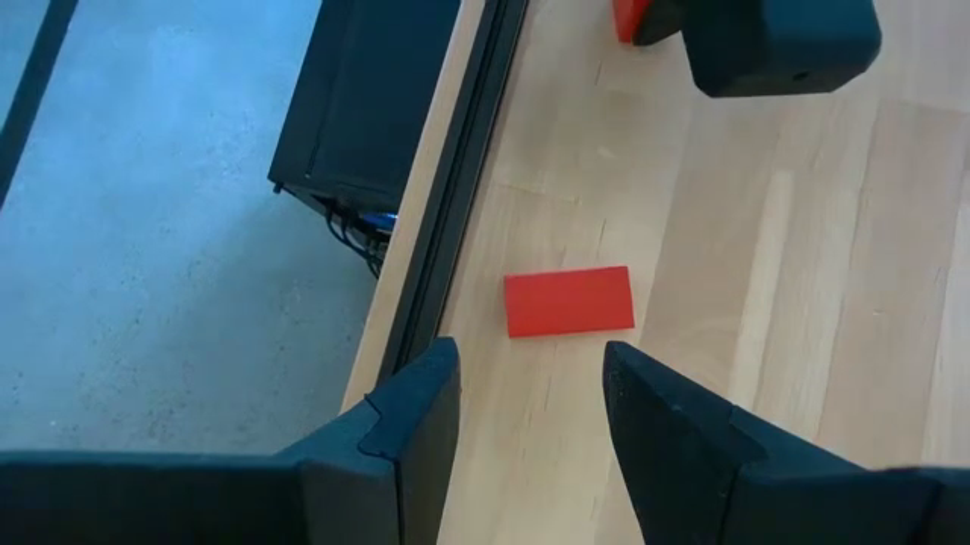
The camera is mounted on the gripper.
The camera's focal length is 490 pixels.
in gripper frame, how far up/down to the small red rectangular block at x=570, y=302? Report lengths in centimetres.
down: 3.6 cm

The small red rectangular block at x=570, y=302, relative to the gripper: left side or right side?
right

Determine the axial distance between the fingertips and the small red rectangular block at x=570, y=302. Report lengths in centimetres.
roughly 12.2 cm

